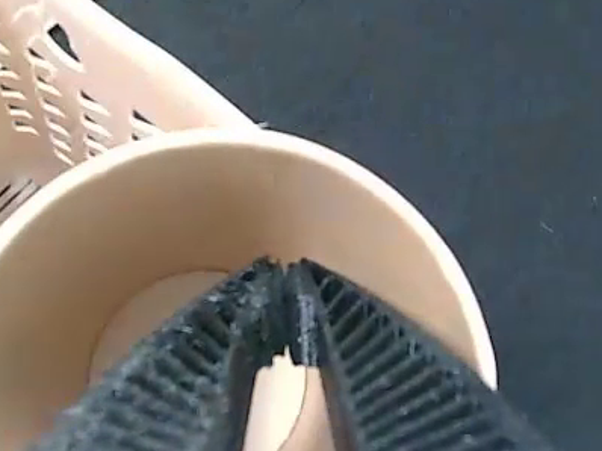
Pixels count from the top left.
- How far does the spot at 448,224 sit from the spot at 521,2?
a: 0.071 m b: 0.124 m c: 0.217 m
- b
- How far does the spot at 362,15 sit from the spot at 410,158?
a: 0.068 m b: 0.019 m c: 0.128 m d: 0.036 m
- a
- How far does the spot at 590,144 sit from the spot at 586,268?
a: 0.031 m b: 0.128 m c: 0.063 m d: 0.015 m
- c
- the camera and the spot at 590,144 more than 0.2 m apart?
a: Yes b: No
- a
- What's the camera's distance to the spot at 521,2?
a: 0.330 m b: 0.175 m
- a
